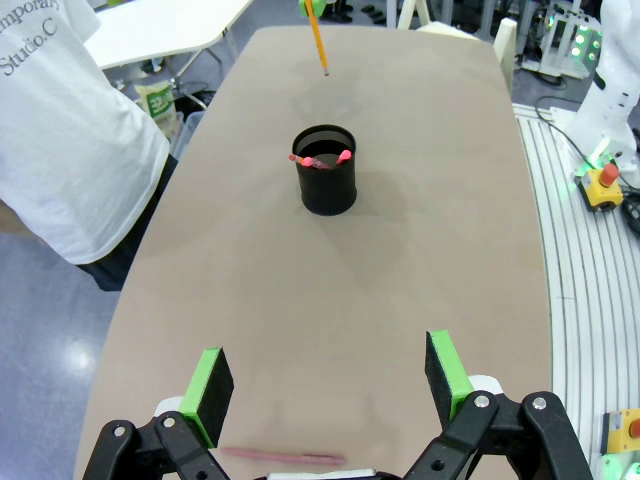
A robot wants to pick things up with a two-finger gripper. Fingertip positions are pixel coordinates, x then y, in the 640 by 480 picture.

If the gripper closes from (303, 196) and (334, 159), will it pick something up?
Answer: Yes

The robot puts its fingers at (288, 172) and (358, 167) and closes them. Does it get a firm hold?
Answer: Yes

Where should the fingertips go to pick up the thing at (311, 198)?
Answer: [[290, 179], [359, 167]]

